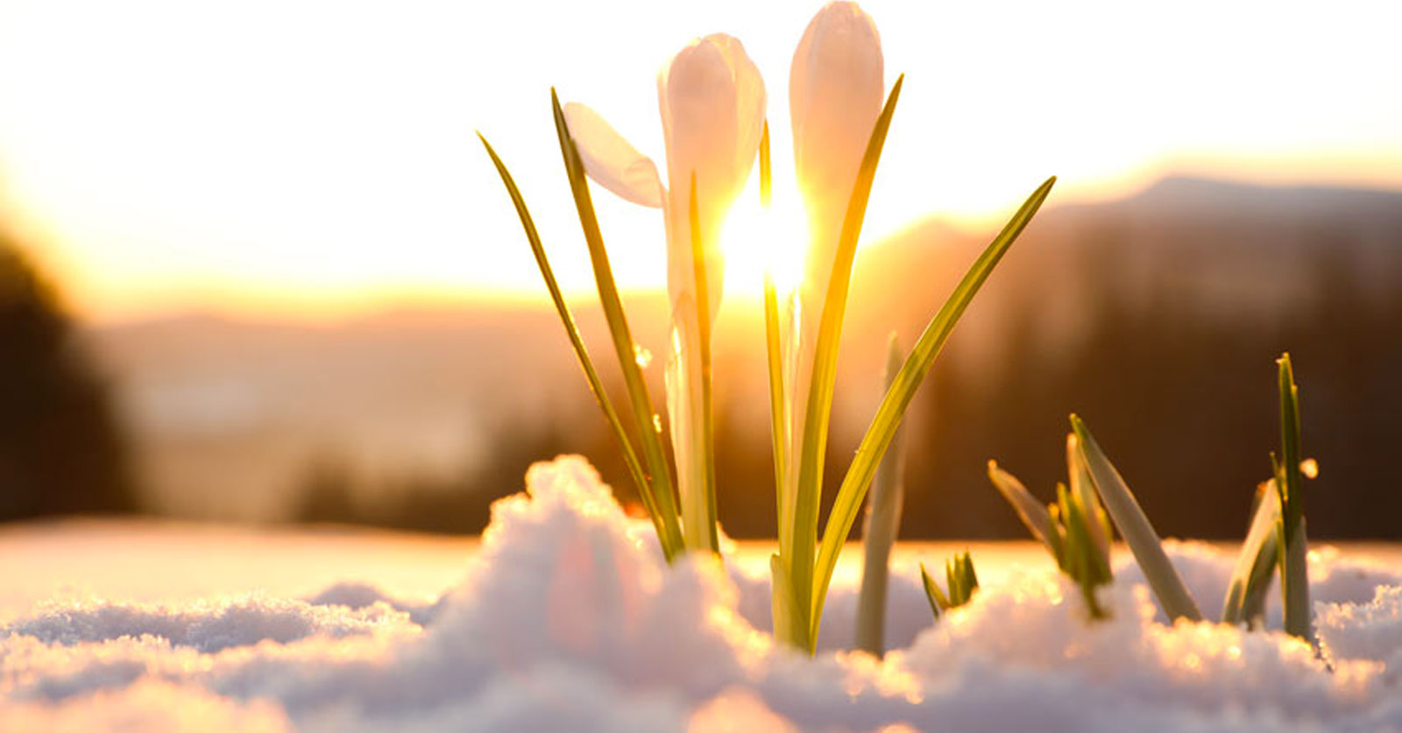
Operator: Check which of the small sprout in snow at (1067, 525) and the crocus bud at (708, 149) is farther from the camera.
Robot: crocus bud
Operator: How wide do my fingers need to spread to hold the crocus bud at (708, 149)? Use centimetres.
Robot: 1.6
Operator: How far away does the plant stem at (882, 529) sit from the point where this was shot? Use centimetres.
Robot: 34.1
